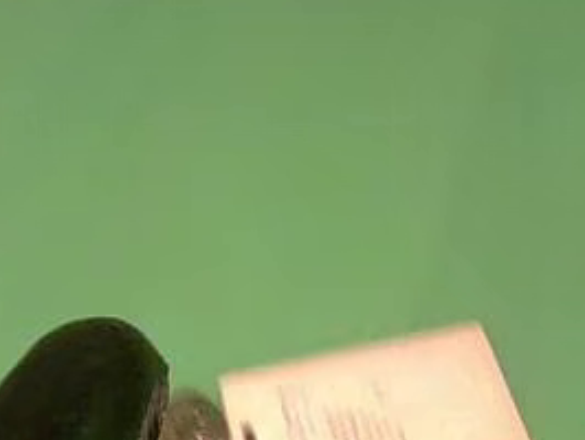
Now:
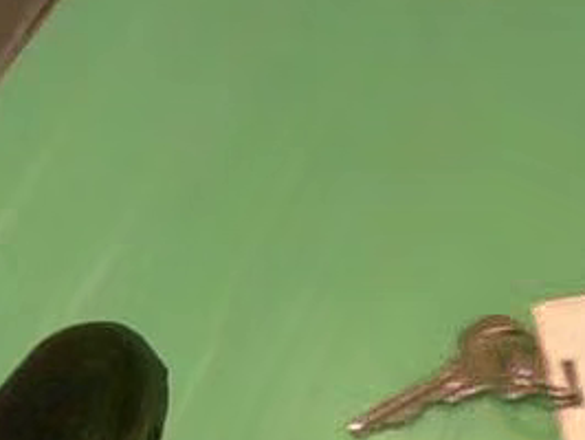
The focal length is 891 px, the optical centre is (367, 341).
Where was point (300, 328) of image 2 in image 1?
hidden
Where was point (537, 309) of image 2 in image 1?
[222, 382]
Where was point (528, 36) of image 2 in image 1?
[231, 144]
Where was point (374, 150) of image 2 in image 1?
[85, 250]
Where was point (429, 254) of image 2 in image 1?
hidden
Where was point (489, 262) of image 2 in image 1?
[185, 347]
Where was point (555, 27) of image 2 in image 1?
[255, 136]
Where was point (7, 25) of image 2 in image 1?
out of view
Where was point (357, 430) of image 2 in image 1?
out of view
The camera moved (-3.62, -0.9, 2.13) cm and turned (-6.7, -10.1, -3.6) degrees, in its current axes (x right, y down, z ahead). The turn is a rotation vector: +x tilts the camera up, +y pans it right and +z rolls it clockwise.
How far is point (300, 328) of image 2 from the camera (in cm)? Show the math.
In image 1: hidden, so can't triangulate
Depth by eye: about 22.5 cm
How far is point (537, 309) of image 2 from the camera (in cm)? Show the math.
In image 1: (222, 382)
Lens distortion: small
With the camera's turn undone = (222, 382) rotated by (6.7, 10.1, 3.6) degrees = (381, 273)
Disparity in x = 381 - 537 = -156 px
Pixels from centre = 381 - 367 = 14 px
Depth = (focal length * move right - pixels from centre * move ahead) / disparity = (891 * (-3.62) - 14 * 2.13) / (-156) = (-3225.42 - 29.82) / (-156) = -3255.24 / (-156) = 20.9 cm
